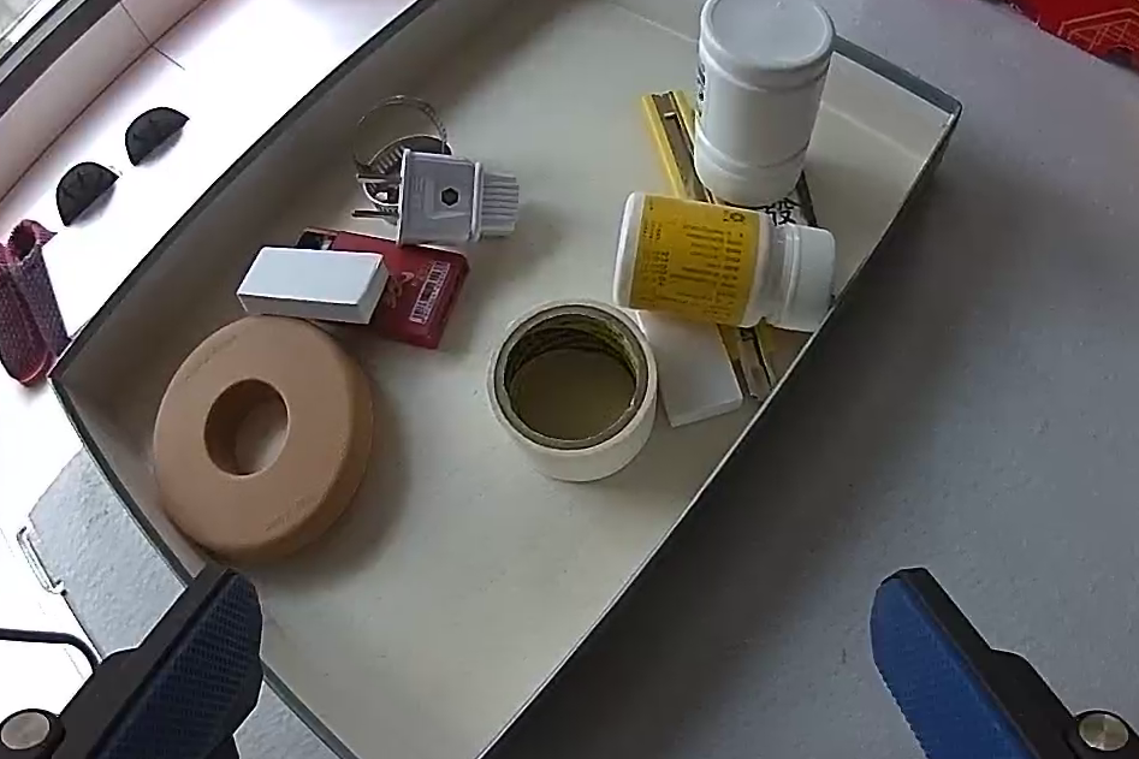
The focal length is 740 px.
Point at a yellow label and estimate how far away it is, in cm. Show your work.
Position in the image: (693, 267)
Opposite edges: (635, 249), (754, 271)
Size in the image = √((754 − 635)² + (271 − 249)²) = 121 px
Real size ≈ 3.4 cm
Depth = focal length × real size / size in the image = 740 × 3.4 / 121 = 20.8 cm
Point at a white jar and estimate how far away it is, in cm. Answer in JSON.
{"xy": [767, 39], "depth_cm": 18.5}
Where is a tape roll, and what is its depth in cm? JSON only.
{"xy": [239, 500], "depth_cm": 21.7}
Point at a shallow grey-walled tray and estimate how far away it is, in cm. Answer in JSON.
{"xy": [460, 581], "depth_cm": 21.7}
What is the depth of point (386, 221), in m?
0.271
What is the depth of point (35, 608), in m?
0.794
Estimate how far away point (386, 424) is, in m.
0.239
